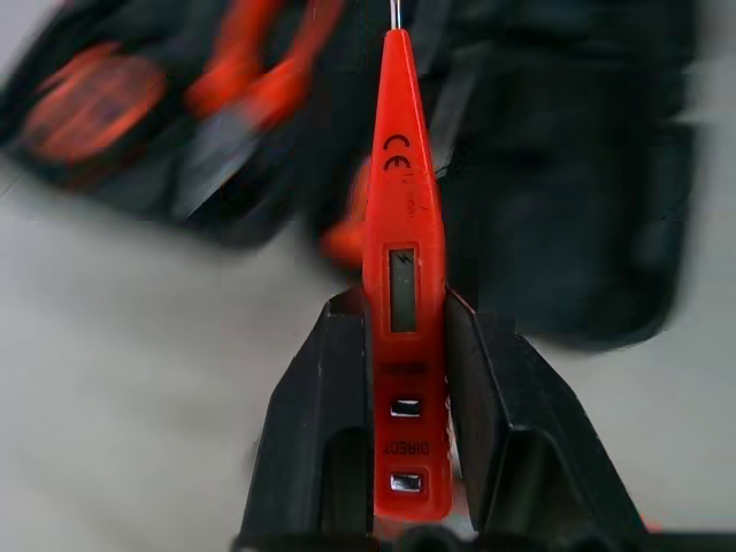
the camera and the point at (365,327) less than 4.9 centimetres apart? no
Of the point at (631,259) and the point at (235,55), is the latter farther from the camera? yes
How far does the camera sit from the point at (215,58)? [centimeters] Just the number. 19.7
